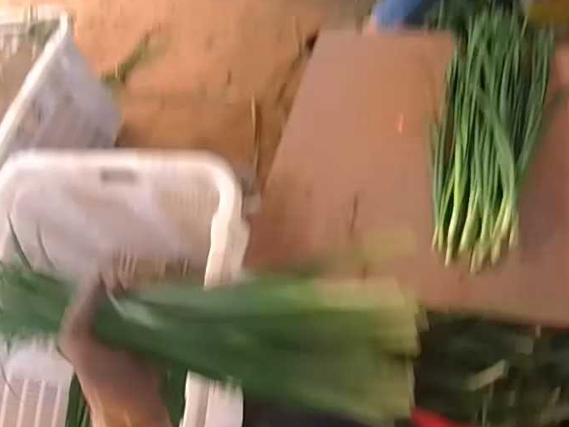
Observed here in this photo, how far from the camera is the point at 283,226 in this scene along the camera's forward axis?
68.6 centimetres

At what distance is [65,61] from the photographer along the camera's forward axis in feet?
3.134

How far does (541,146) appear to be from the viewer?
0.624m

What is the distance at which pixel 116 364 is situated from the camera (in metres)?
0.400

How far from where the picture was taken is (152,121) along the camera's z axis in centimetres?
123.0

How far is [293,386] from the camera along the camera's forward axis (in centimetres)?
41.5

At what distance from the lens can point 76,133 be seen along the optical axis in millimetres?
1074

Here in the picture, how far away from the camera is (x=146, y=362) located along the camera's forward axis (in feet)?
1.374

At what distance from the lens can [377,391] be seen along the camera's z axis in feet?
1.397
